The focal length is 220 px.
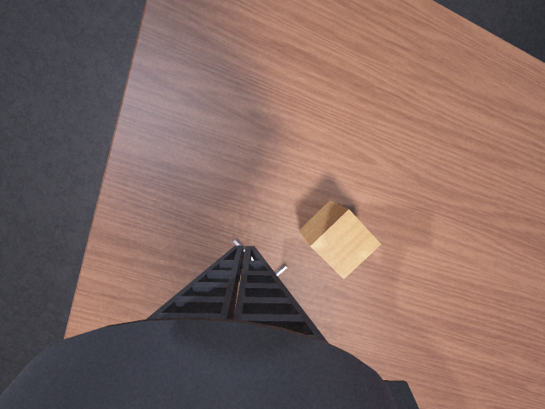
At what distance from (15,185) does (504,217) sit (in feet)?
5.092

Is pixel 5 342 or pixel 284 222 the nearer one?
pixel 284 222

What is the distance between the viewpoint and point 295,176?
149 mm

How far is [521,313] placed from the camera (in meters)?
0.189

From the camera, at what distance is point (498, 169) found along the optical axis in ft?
0.531

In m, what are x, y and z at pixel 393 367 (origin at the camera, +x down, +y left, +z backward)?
(0.141, -0.105, -0.187)

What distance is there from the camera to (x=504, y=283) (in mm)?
182

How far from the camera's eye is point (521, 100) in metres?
0.154

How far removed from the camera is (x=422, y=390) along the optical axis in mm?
195

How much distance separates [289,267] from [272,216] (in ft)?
0.135

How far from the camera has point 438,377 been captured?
0.194 m

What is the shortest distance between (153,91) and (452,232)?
0.233 m

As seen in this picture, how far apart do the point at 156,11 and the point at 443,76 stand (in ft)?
0.604

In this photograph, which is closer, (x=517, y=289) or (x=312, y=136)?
(x=312, y=136)

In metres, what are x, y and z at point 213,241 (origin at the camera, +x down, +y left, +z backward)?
(0.026, 0.041, -0.151)

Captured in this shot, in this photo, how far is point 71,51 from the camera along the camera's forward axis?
896 mm

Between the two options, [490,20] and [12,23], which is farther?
[490,20]
